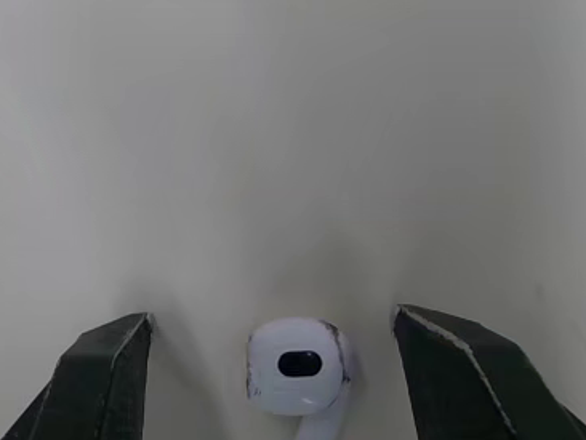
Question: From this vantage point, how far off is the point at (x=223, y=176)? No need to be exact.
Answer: Somewhere near 0.10 m.

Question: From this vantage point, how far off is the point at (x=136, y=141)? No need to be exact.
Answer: Somewhere near 0.10 m.

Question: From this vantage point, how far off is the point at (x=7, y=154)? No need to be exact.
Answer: Somewhere near 0.09 m.

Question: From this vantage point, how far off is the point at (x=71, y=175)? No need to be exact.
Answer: Somewhere near 0.10 m.

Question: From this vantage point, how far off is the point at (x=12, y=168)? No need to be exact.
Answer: Somewhere near 0.10 m.

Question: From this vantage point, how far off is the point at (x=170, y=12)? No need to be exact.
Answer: Somewhere near 0.09 m.

